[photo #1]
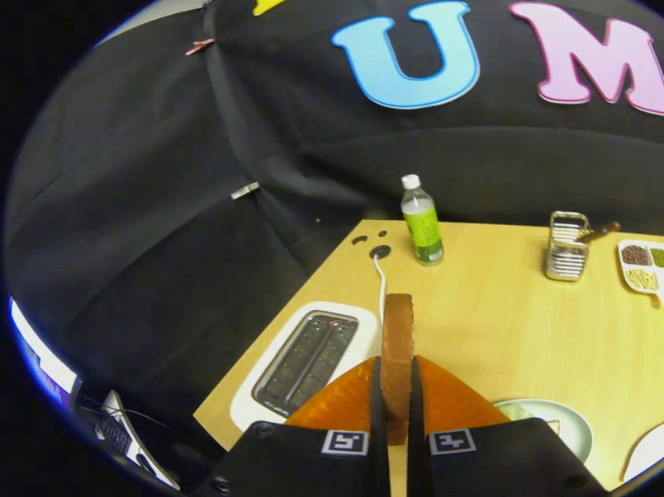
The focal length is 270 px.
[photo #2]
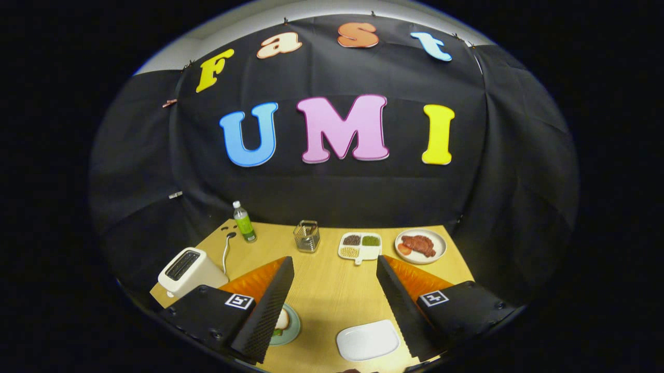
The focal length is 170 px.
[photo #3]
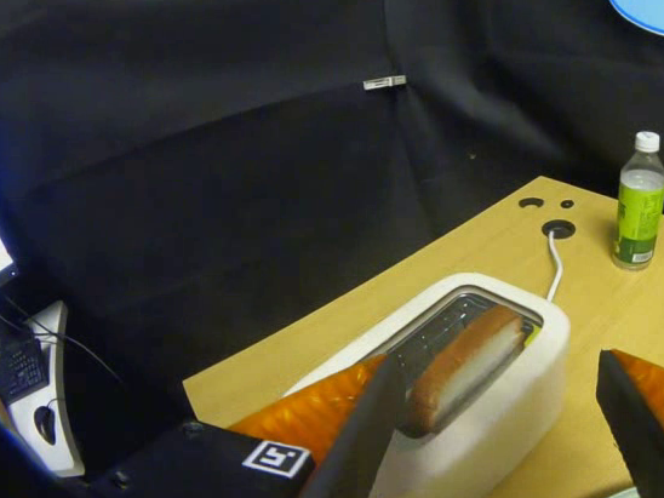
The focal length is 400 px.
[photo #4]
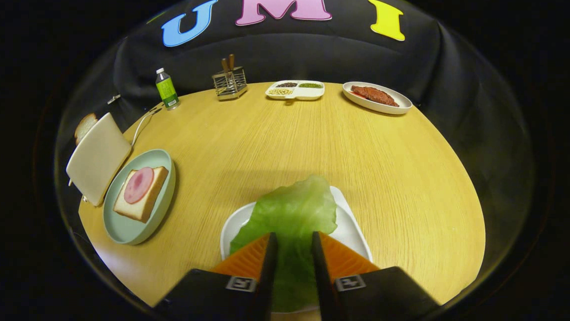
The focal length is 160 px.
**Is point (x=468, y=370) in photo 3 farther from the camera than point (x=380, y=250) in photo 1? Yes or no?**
No

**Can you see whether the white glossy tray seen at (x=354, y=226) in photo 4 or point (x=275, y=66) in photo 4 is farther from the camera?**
point (x=275, y=66) in photo 4

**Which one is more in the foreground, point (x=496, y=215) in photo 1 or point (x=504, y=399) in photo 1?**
point (x=504, y=399) in photo 1

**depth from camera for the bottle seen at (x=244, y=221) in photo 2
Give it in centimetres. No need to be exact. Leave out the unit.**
62

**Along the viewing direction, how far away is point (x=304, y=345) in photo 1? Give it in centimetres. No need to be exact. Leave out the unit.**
29

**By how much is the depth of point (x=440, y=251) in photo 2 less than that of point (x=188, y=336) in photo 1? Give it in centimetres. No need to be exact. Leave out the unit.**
24

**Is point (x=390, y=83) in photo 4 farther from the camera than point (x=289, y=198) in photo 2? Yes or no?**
No

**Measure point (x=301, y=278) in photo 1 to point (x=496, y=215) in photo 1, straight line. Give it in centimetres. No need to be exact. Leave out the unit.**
74

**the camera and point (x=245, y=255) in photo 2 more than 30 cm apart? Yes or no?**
Yes

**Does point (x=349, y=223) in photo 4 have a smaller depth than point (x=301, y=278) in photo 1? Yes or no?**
Yes

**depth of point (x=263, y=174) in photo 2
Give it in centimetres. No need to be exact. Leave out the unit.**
74

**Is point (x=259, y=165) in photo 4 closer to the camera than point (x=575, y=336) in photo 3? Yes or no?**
Yes

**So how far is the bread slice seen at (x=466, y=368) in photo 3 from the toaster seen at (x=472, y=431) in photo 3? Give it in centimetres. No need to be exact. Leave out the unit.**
4

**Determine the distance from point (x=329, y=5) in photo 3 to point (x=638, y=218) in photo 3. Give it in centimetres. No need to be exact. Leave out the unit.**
74

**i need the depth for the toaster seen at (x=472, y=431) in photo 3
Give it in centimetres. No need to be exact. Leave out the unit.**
19

